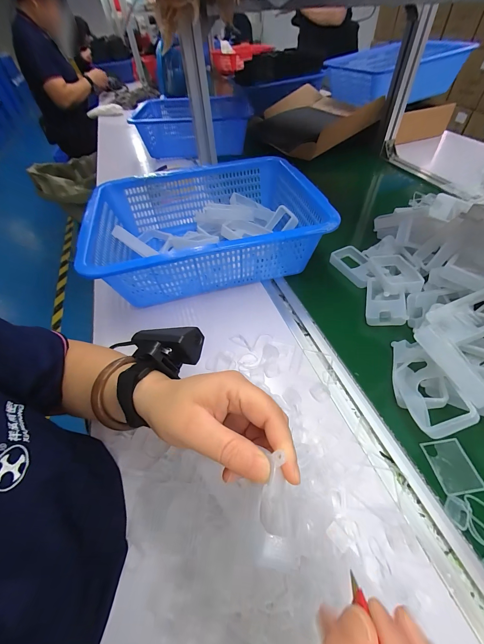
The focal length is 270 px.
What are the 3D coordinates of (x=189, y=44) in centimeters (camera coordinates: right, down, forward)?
(-10.2, -54.1, 51.9)

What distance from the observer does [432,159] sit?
97.4 centimetres

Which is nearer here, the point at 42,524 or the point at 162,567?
the point at 42,524

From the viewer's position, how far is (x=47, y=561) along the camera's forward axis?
17.6 centimetres

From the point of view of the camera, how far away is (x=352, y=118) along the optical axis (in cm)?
74.2

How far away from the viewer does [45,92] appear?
1.840 metres

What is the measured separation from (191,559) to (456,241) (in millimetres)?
544

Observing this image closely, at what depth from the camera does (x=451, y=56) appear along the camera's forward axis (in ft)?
2.693

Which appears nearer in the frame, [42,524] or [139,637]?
[42,524]

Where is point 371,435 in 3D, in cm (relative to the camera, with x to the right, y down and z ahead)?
(15.2, 13.4, 31.4)

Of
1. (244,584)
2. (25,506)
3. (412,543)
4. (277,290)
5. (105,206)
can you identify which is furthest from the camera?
(105,206)

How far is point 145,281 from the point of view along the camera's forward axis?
0.403 m

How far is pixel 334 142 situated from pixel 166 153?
56.3 cm

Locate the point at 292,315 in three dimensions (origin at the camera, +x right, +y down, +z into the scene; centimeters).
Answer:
(8.5, -1.2, 44.6)

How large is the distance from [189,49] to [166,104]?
639 mm

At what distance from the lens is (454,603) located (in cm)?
22.2

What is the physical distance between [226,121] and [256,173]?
1.420ft

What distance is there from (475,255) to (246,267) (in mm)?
355

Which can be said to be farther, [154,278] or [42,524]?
[154,278]

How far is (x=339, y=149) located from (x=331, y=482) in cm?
98.8

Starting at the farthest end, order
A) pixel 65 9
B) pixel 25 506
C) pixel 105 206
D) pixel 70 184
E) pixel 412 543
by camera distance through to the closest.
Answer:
pixel 65 9 → pixel 70 184 → pixel 105 206 → pixel 412 543 → pixel 25 506

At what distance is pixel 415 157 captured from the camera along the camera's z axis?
0.961 meters

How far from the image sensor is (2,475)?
17.5cm
